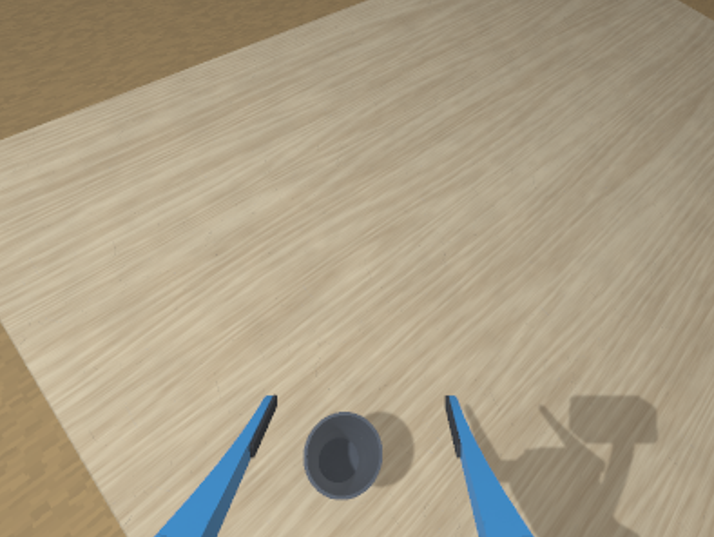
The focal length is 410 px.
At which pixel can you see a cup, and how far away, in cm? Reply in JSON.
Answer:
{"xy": [343, 456], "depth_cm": 46.5}

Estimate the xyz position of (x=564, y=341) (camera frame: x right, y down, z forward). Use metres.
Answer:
(0.288, 0.100, 0.551)

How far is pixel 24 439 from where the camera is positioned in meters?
1.031

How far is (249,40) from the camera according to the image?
1.762m

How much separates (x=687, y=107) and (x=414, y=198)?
2.243ft

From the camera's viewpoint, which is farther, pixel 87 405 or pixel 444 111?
pixel 444 111

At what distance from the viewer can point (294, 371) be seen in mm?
507

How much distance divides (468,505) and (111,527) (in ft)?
2.908

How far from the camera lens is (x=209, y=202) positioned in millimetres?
607

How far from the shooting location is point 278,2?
6.262ft

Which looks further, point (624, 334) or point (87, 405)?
point (624, 334)

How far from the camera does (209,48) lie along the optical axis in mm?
1717

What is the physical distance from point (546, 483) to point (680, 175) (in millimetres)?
627

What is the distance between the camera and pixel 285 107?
70.8cm

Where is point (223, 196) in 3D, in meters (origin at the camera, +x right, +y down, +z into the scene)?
(-0.193, -0.107, 0.614)

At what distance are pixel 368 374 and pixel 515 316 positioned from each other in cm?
22.3

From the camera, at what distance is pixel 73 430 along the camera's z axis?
46.3cm
